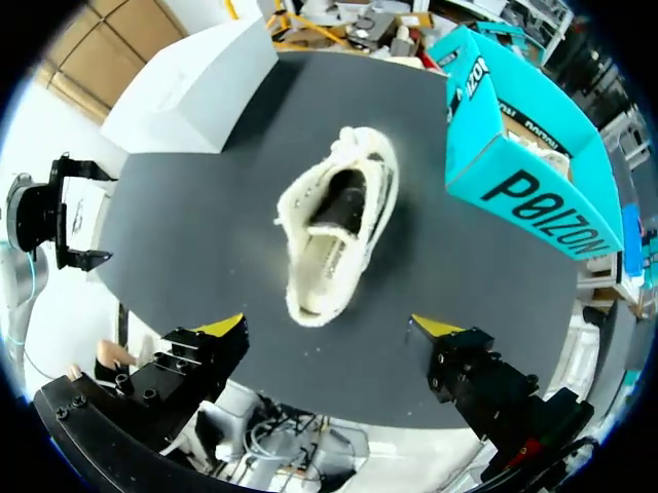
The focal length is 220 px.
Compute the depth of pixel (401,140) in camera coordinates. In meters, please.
0.307 meters.
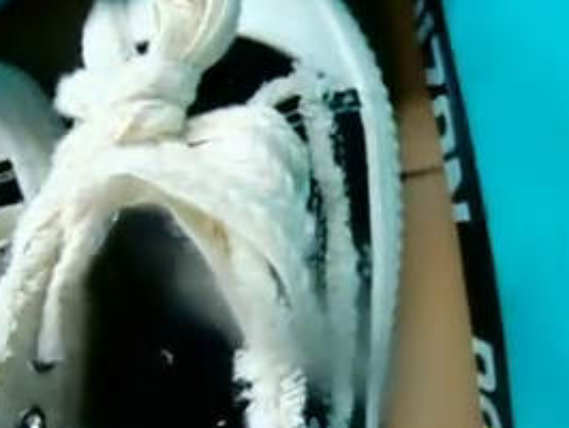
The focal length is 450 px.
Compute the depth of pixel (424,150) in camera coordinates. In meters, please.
0.151 meters.
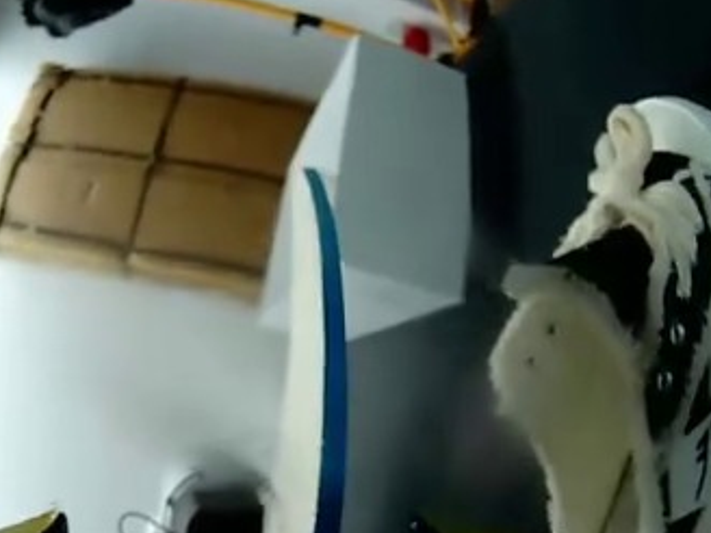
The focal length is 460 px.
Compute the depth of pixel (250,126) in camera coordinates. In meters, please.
1.618 meters.
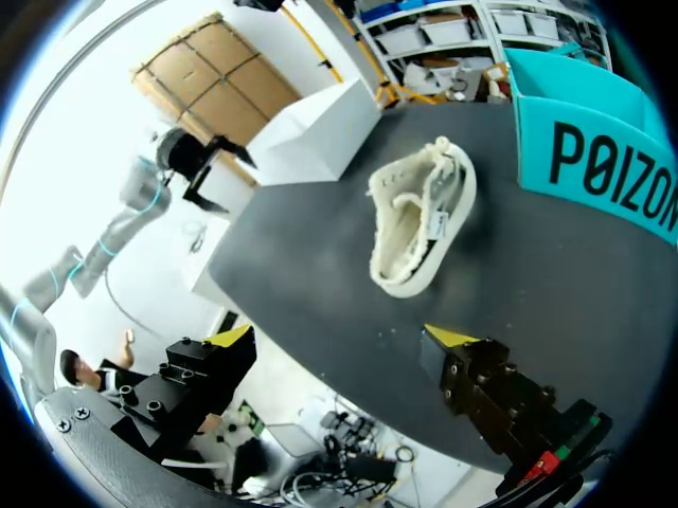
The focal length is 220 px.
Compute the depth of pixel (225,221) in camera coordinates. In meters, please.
1.191 meters.
